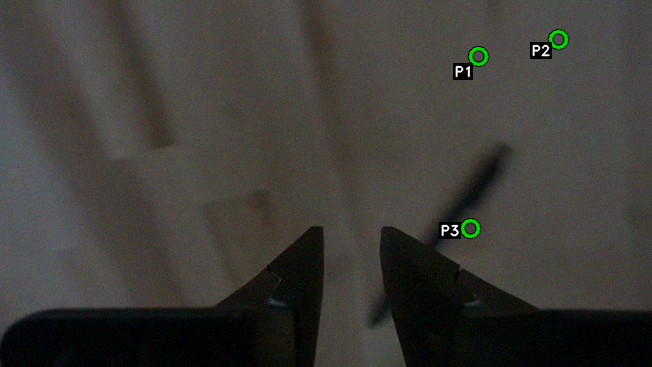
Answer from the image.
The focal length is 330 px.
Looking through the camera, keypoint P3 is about 22.7 centimetres away.
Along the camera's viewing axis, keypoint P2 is 19.8 centimetres out.
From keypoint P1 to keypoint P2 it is 5.0 centimetres.
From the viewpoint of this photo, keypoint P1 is 20.0 centimetres away.
